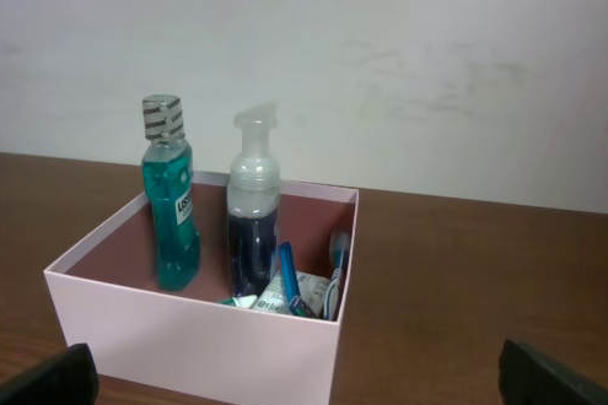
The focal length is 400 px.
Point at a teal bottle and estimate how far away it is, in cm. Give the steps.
Pixel: (166, 165)
Edge pixels: (146, 194), (189, 190)
Size in pixels = sqrt((189 - 146)**2 + (194 - 190)**2) = 43 px
True size ~ 3.6 cm
Depth = focal length * true size / size in pixels = 400 * 3.6 / 43 = 33.5 cm
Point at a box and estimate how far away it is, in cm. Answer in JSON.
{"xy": [246, 357], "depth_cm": 25.1}
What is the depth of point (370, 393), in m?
0.294
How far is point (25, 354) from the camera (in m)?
0.313
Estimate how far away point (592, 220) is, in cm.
56.2
